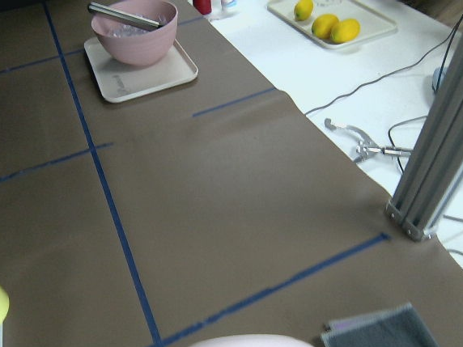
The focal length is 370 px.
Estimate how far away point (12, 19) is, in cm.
113.2
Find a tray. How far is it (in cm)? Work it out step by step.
Location: (376, 26)
Opposite edges: (290, 24), (396, 24)
Size in the image = 396 - 290 = 106 px
Physical size ≈ 31.9 cm
Distance from the camera = focal length · physical size / size in the image = 370 · 31.9 / 106 = 111.3 cm
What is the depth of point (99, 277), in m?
0.523
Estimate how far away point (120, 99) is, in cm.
79.9
